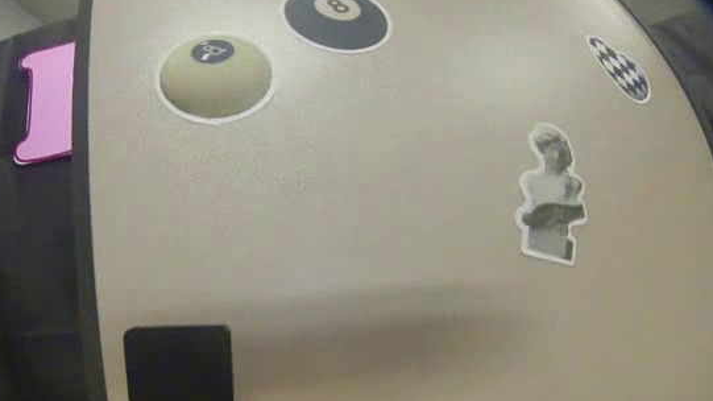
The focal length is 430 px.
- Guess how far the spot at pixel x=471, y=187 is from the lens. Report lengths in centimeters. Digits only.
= 16.8
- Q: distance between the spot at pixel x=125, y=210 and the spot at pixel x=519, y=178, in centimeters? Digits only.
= 16.0
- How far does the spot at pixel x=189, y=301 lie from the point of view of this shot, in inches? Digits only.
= 5.2
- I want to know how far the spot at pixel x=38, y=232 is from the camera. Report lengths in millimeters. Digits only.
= 568
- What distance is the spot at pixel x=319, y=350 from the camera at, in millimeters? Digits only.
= 140
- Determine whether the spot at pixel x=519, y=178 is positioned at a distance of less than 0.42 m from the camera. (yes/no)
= yes
